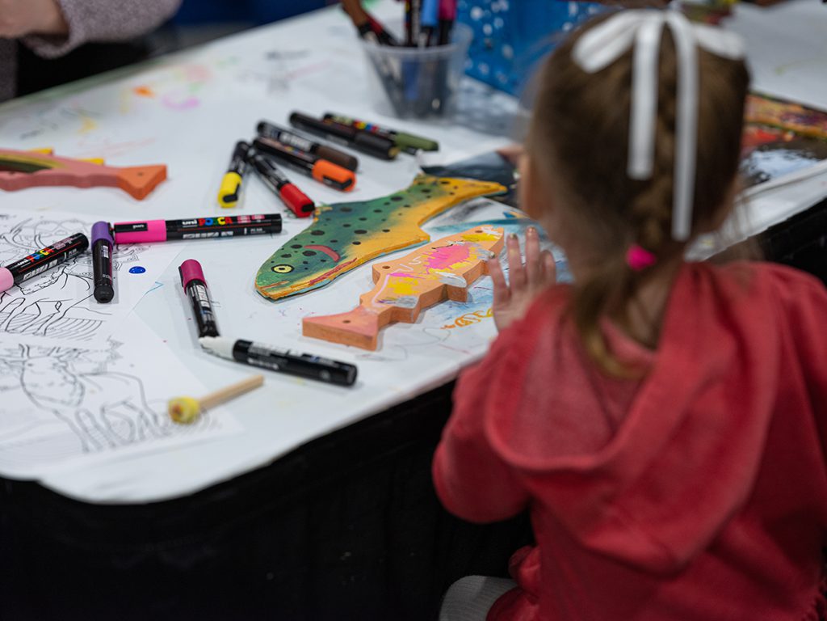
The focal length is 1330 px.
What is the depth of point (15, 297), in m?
1.123
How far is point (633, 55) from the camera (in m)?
0.862
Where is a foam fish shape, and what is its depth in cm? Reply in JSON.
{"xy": [363, 234], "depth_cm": 121.2}
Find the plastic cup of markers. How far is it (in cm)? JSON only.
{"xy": [418, 76], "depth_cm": 144.0}
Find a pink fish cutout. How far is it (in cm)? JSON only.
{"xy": [411, 287], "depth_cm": 111.2}
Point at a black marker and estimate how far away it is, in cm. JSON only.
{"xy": [283, 361], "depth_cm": 102.1}
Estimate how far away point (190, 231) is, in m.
1.201
